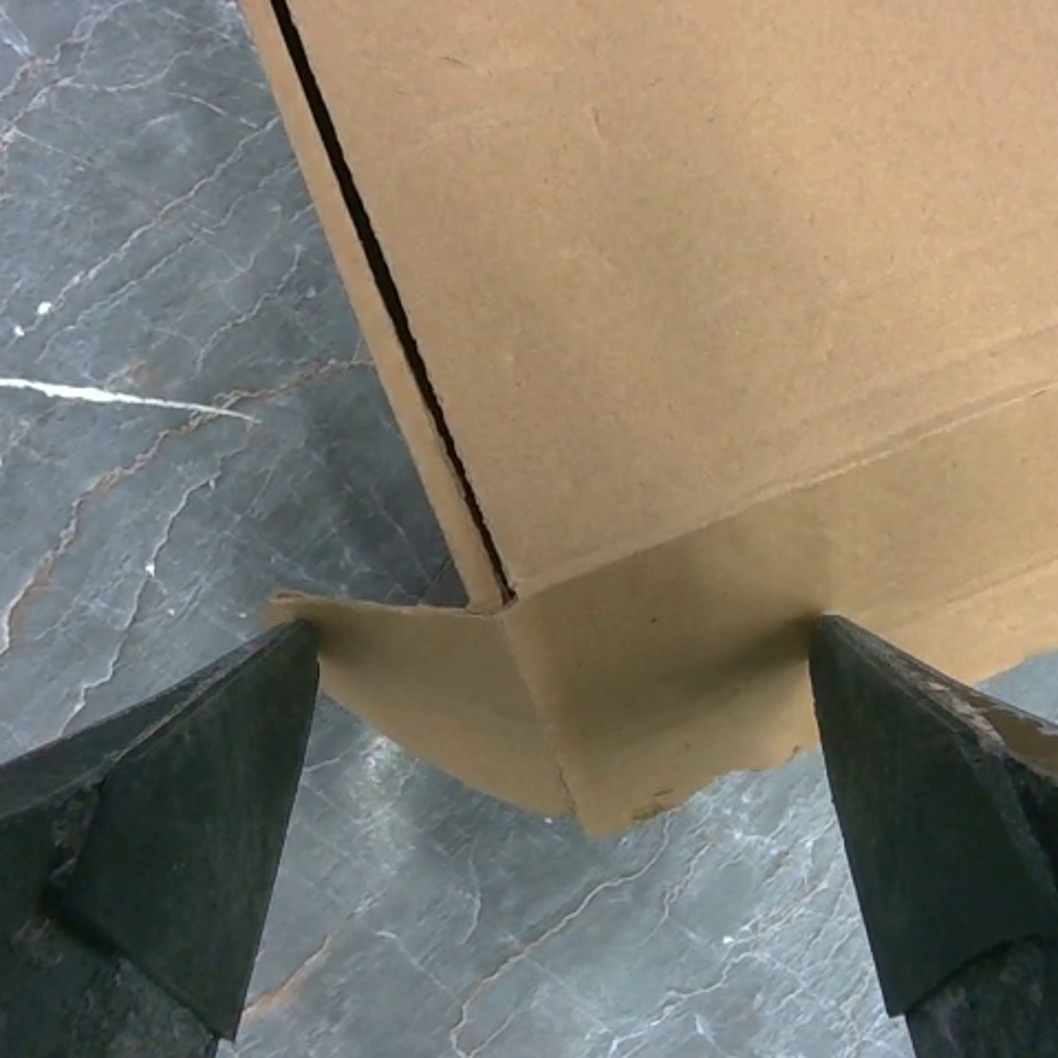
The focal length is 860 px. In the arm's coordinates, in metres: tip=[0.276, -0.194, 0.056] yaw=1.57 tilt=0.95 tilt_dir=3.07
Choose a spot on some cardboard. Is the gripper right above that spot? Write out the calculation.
Cardboard: at (774, 314)
Spot straight below the gripper: (550, 638)
Error right in the picture ≈ 0.034 m
Error up in the picture ≈ 0.052 m
Picture right, in the arm's axes = (cos(yaw), sin(yaw)) = (cos(1.57), sin(1.57)) = (0.001, 1.000)
Picture up, in the arm's axes = (-sin(yaw), cos(yaw)) = (-1.000, 0.001)
Move = error right × picture right + error up × picture up = 0.034 × (0.001, 1.000) + 0.052 × (-1.000, 0.001) = (-0.052, 0.034) m
Goal = tip + move = (0.276, -0.194) + (-0.052, 0.034) = (0.224, -0.160) m
Distance to move = √((-0.052)² + 0.034²) = 0.062 m
Lined up (within 0.02 m)? 0.062 ≥ 0.02, so no
